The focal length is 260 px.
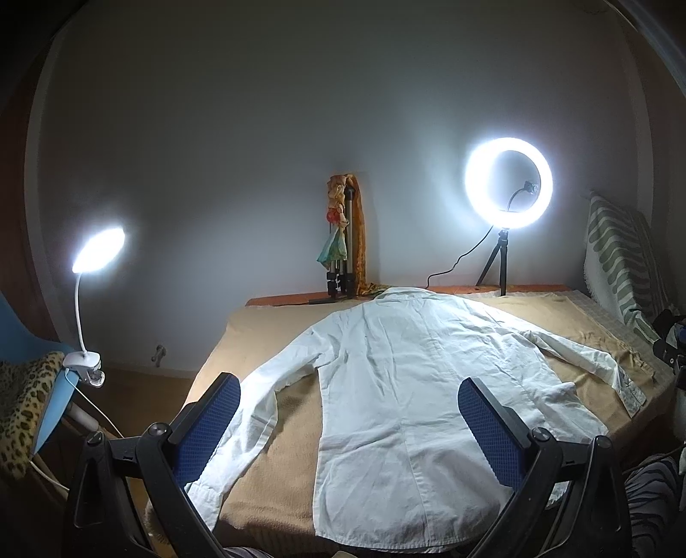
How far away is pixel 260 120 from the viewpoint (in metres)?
0.579

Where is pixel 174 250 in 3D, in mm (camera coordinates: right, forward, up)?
(-552, 714, 142)

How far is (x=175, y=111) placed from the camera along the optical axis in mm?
532

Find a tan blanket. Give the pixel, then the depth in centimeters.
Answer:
(275, 344), 51.7 centimeters

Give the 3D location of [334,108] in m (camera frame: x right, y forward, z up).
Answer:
(-0.030, 0.578, 0.493)

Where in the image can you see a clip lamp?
[99, 249]

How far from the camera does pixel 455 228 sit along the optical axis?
0.720 m

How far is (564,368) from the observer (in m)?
0.396

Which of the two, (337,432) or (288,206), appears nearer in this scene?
(337,432)

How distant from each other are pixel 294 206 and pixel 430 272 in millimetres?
446

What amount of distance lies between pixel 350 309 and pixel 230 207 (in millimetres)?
443

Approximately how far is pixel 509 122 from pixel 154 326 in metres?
1.435

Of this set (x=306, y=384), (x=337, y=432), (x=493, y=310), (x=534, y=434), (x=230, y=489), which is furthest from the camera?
(x=493, y=310)

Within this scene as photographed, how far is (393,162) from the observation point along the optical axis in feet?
2.117

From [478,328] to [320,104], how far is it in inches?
26.76

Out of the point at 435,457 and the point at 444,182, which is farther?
the point at 444,182

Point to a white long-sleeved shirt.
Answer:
[412,386]

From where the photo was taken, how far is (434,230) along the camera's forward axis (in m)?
0.727

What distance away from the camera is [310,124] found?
1.949 feet

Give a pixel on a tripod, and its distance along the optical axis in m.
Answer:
[503, 259], 0.702 m

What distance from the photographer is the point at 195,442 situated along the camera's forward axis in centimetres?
6.9
